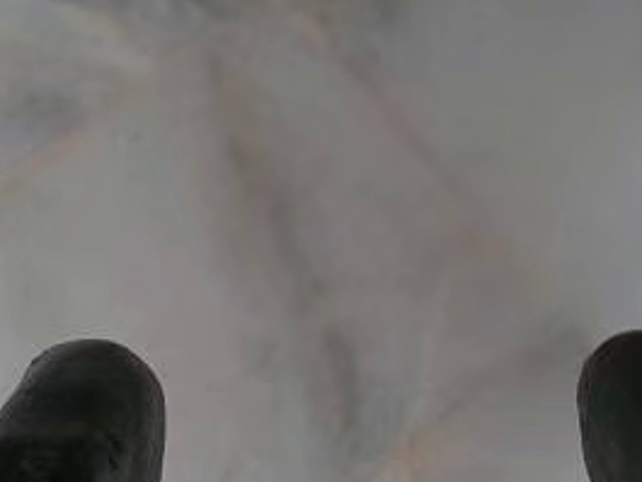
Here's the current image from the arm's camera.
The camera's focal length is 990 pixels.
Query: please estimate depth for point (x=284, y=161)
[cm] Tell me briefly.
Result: It's roughly 68.9 cm from the lens.
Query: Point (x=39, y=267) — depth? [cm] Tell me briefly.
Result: 66.1 cm or so.
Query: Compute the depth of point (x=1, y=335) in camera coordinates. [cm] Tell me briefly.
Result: 65.1 cm or so.
